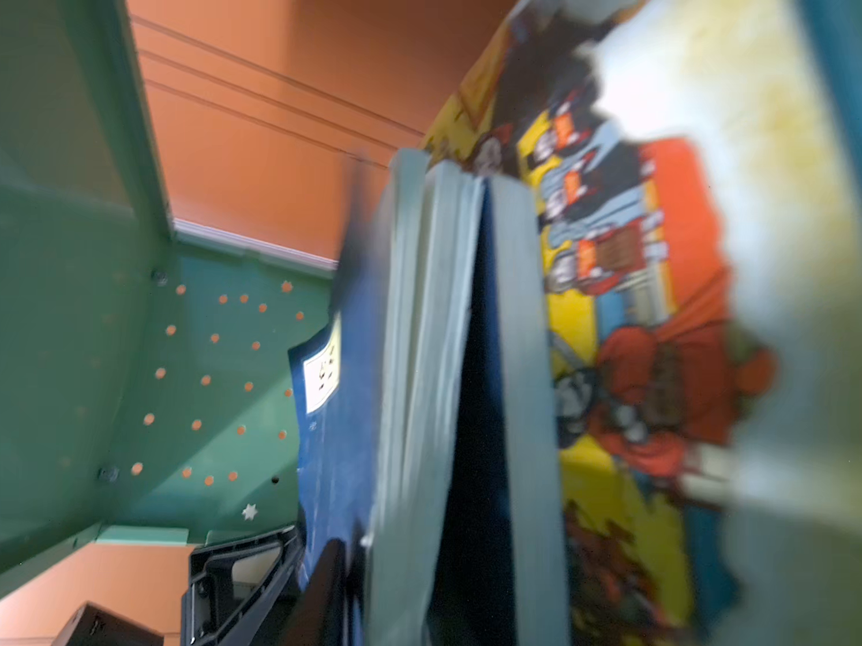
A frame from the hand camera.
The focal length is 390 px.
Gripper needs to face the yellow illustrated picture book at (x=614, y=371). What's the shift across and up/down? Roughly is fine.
Right by 44mm / up by 50mm.

